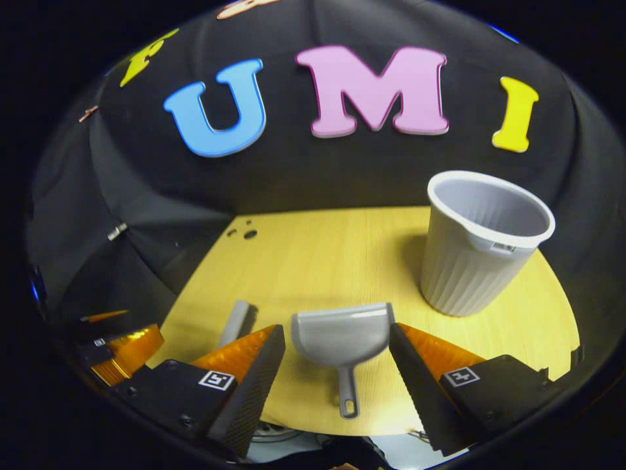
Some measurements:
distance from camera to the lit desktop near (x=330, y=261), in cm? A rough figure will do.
50 cm
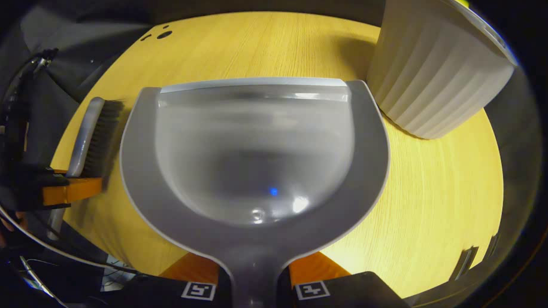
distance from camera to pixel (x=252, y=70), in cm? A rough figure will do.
26 cm
